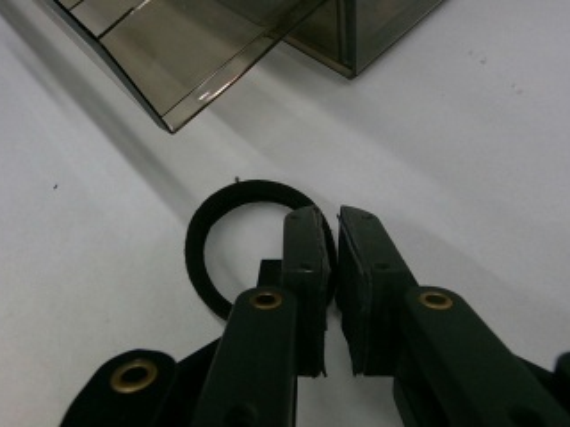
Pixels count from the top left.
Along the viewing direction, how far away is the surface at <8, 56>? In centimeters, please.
About 19.9 centimeters.

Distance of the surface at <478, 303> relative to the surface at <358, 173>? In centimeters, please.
About 5.3 centimeters.

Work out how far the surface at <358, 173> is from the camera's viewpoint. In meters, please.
About 0.128 meters.

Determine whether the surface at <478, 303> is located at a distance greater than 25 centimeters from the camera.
No.

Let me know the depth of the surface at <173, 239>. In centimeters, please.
About 12.9 centimeters.

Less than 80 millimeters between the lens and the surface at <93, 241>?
No.

